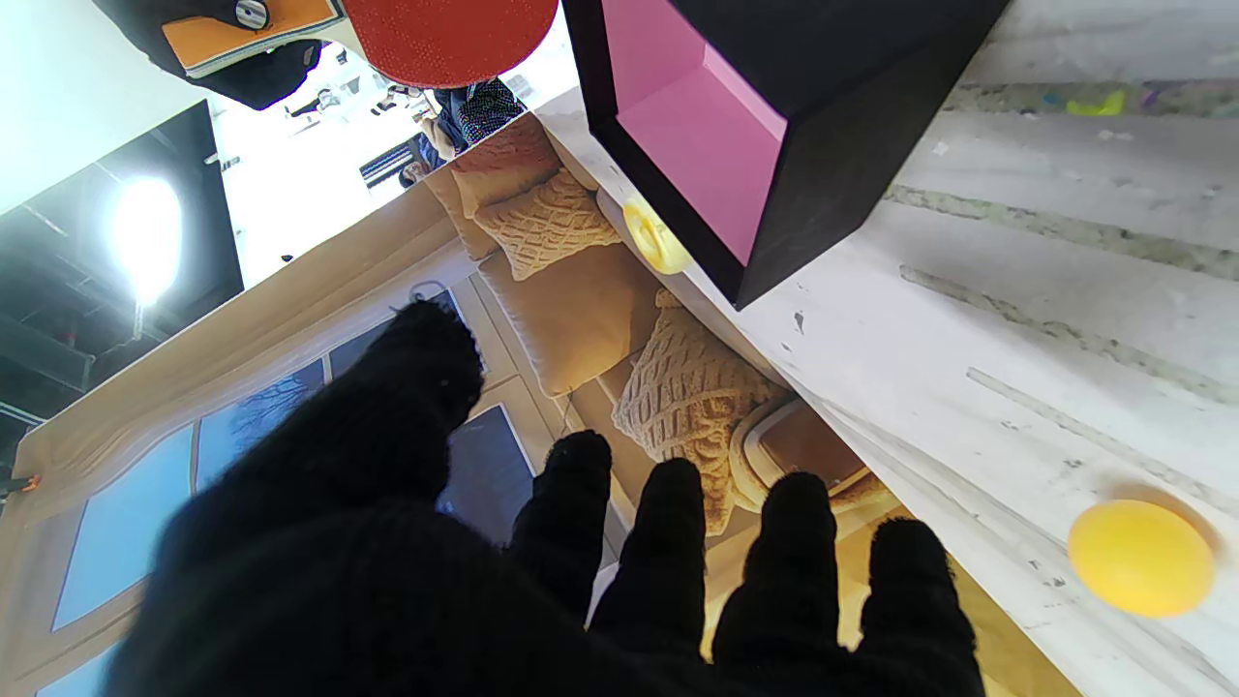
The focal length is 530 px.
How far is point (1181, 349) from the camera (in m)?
0.153
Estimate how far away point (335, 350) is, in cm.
82.9
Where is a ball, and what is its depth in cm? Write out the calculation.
Location: (1139, 559)
Endpoints: (1128, 612), (1155, 503)
Apparent span = √((1155 − 1128)² + (612 − 503)²) = 112 px
Real span ≈ 4.1 cm
Depth = focal length × real span / apparent span = 530 × 4.1 / 112 = 19.4 cm
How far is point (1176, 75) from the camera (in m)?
0.117
